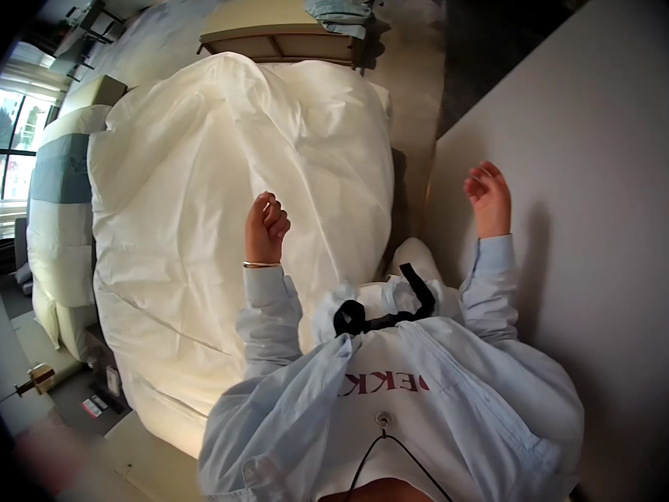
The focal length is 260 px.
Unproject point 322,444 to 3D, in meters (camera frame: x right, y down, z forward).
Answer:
(-0.014, 0.157, 0.165)

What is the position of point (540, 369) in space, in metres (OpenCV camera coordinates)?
(0.208, 0.125, 0.178)

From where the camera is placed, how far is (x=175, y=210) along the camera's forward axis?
0.732 meters

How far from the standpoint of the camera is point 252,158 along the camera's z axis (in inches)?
26.63

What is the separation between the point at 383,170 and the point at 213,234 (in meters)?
0.530

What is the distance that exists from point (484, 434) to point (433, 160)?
135.4cm

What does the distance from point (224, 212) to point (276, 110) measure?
32.8 centimetres

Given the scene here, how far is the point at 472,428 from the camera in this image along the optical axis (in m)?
0.154

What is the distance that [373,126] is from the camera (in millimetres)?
581

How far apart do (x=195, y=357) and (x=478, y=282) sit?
0.998 metres

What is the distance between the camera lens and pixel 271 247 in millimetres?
392

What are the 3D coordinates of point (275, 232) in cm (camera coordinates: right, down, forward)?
(-9.3, -2.9, 40.0)

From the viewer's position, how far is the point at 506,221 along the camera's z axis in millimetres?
332

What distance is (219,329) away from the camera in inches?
32.09

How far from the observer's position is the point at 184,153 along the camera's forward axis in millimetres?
699

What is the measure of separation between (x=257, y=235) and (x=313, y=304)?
41.1cm

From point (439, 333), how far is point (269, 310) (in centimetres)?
24.0

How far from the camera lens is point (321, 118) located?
0.559 m
